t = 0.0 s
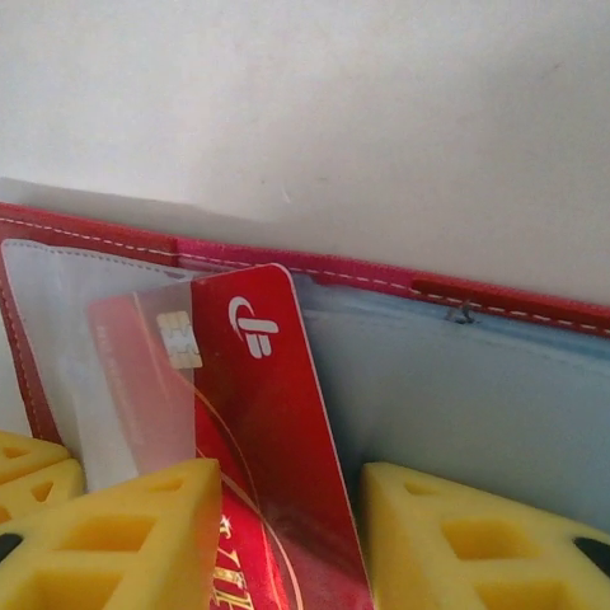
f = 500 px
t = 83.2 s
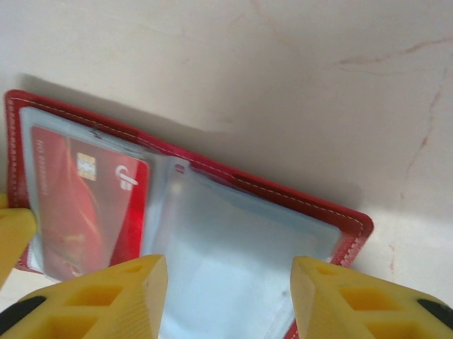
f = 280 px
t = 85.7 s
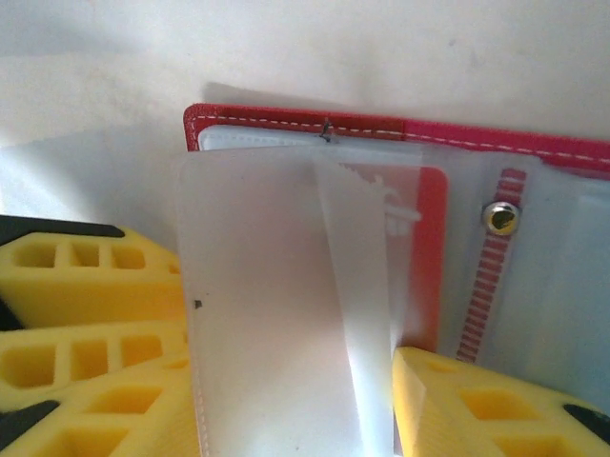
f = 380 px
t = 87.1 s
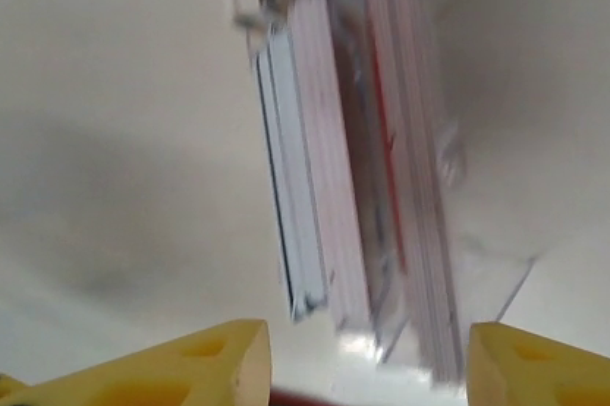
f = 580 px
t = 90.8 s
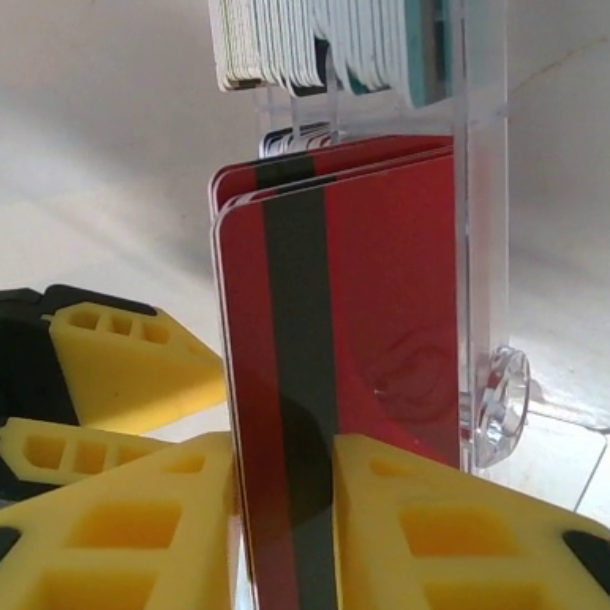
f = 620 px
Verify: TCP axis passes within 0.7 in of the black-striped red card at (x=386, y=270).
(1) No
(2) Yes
1
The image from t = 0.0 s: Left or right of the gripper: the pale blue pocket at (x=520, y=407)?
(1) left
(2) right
2
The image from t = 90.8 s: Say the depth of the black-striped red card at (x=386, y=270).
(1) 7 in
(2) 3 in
2
